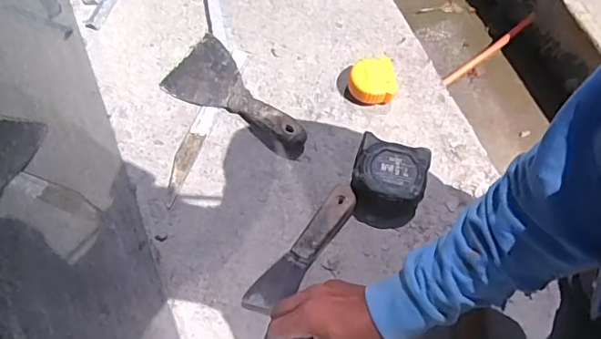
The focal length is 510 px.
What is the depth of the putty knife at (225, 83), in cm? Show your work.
Edge pixels: (198, 42), (304, 142)
Physical size parallel to the image plane: about 18.5 cm
Apparent size = sqrt((304 - 198)^2 + (142 - 42)^2) = 146 px
Distance from the camera = focal length * physical size / apparent size = 510 * 18.5 / 146 = 64.6 cm
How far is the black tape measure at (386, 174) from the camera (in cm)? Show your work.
Edge pixels: (398, 143), (375, 228)
Physical size parallel to the image plane: about 10.3 cm
Apparent size = sqrt((398 - 375)^2 + (228 - 143)^2) = 88 px
Distance from the camera = focal length * physical size / apparent size = 510 * 10.3 / 88 = 59.7 cm
